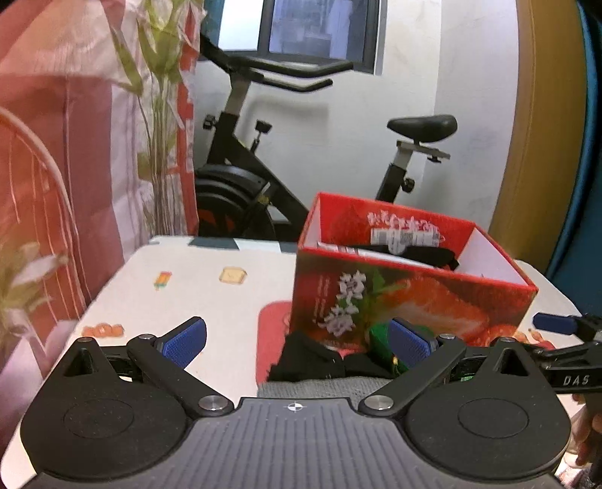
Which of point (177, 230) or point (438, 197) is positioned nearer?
point (177, 230)

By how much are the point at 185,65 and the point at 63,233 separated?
1.725 ft

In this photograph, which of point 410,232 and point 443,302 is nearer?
point 443,302

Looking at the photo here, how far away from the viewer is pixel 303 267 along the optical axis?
0.954 ft

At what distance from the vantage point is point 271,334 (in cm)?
34.6

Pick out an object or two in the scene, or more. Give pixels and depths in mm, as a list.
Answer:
- red strawberry box (410, 297): 284 mm
- exercise bike (241, 181): 882 mm
- grey knitted fabric (320, 388): 246 mm
- worktop (181, 297): 388 mm

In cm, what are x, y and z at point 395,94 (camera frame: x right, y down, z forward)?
(42.6, -67.9, 101.8)

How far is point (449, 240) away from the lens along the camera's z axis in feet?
1.541

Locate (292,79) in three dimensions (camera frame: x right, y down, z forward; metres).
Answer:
(-0.014, -0.711, 0.997)

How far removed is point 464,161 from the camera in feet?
2.781

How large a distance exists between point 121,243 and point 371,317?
1.383 feet

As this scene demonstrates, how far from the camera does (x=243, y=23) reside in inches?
38.95

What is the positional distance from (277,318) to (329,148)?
3.053 ft

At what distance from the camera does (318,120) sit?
107.6 cm

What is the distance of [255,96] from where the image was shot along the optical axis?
3.373 ft

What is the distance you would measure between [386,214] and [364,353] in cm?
26.8

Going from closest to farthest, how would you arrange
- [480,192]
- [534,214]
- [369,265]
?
[369,265] → [534,214] → [480,192]

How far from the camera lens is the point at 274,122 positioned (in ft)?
3.540
